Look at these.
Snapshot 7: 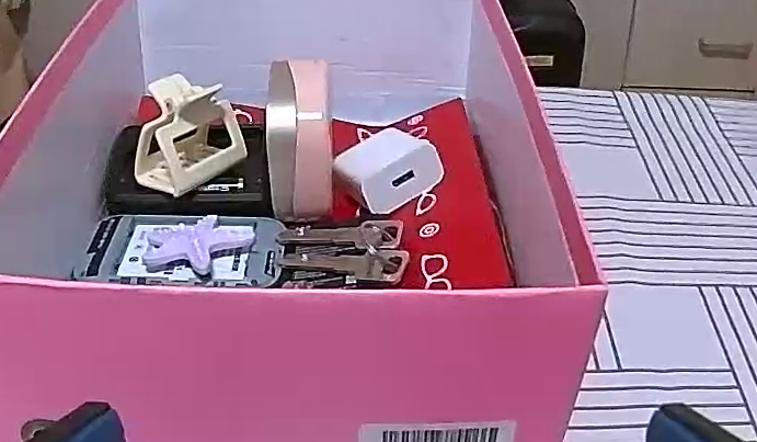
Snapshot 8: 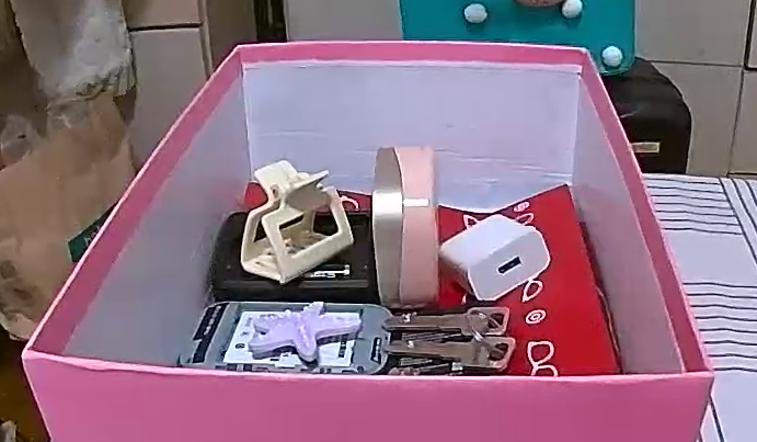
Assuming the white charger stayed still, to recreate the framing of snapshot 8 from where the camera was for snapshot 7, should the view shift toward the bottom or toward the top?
Toward the top.
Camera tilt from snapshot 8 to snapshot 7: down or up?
Down.
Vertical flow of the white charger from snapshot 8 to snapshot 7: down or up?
Up.
